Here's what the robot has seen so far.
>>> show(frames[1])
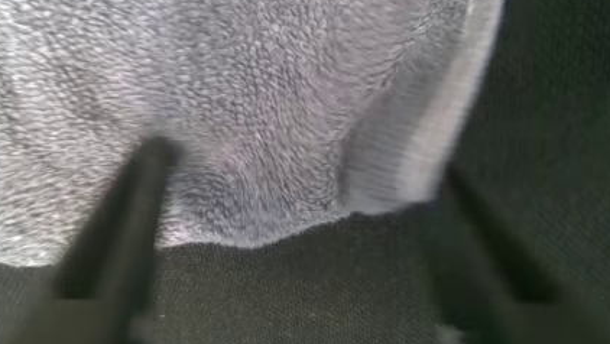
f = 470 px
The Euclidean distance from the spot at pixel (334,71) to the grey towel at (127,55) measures 52 mm.
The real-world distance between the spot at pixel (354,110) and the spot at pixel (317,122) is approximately 10 mm.
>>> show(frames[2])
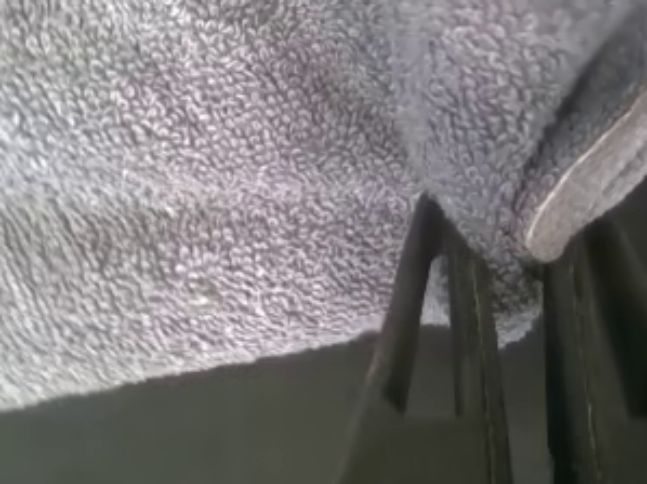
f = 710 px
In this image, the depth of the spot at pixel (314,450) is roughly 169 mm.
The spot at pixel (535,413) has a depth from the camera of 146 mm.
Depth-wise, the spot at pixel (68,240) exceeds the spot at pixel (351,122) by 20 mm.
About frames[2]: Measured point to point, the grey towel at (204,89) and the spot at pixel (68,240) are 40 mm apart.
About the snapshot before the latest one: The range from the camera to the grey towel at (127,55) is 114 mm.
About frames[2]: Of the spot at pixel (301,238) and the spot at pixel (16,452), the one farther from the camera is the spot at pixel (16,452).
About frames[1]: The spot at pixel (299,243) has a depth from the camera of 146 mm.
